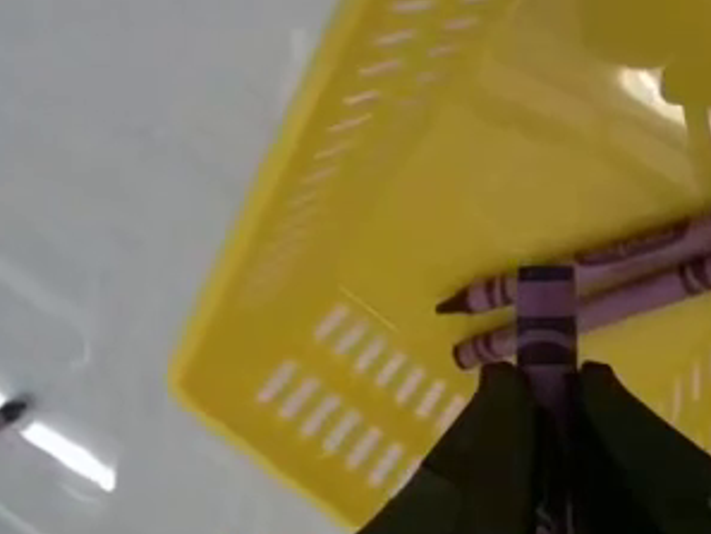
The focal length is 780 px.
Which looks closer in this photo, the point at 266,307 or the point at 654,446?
the point at 654,446

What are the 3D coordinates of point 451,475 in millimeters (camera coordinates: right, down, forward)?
(9, 20, 73)

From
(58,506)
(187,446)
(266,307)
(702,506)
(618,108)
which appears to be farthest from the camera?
(58,506)

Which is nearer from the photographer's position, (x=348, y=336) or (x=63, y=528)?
(x=348, y=336)

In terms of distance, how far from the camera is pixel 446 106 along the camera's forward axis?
18.9cm

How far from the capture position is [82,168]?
0.875 feet

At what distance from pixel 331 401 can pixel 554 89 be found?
0.100 m

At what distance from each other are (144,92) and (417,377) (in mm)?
115

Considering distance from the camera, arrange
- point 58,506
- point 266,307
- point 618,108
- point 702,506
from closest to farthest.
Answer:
point 702,506 → point 618,108 → point 266,307 → point 58,506

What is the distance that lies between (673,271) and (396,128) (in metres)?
0.075

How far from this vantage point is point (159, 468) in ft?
1.070

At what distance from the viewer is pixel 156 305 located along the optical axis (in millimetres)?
280

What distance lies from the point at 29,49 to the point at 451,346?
0.156 meters

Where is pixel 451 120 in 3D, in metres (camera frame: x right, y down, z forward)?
(0.024, -0.036, 0.190)

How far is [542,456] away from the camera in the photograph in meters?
0.084

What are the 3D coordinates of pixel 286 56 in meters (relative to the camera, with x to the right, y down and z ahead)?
(-0.017, -0.055, 0.209)

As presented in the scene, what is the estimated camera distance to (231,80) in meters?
0.222

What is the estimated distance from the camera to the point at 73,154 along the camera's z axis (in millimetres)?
265

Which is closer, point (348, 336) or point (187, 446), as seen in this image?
point (348, 336)

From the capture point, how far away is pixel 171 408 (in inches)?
11.93

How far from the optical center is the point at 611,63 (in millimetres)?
165

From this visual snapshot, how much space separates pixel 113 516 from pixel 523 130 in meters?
0.269

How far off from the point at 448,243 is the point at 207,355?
68 millimetres
